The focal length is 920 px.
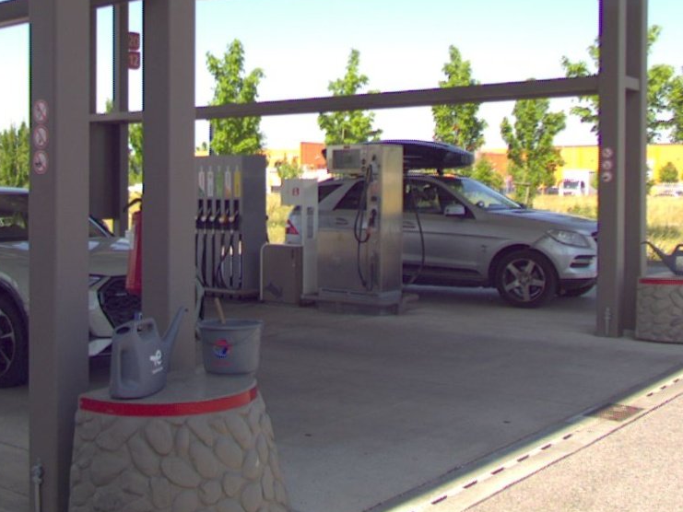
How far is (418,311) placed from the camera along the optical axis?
11.9m

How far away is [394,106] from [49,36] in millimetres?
8212

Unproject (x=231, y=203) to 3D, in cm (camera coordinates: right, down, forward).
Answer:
(-152, -69, 1262)

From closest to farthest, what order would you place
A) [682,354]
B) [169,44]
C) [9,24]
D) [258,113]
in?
[169,44], [9,24], [682,354], [258,113]

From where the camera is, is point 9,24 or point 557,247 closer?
point 9,24

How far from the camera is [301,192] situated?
12031 mm

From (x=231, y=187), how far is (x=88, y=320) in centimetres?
615

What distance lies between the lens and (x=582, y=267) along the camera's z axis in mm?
11928

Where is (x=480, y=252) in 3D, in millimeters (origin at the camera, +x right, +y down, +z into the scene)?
(1749, -58, 12416)

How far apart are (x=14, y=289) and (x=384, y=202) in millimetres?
5567

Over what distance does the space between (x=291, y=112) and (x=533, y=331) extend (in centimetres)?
433

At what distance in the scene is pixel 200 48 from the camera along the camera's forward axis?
4.43m

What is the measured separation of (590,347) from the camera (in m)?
8.96

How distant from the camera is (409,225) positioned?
12598mm

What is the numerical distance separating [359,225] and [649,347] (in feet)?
16.5

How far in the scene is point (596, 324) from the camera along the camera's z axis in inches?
416

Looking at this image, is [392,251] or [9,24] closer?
[9,24]

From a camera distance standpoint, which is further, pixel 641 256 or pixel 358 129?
pixel 358 129

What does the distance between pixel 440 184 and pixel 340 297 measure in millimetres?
2280

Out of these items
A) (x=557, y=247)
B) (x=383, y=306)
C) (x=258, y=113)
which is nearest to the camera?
(x=383, y=306)

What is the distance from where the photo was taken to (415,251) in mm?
12812

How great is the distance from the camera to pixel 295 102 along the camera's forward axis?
11684 millimetres

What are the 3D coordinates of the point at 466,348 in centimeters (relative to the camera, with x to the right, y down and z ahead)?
(113, 82, 899)
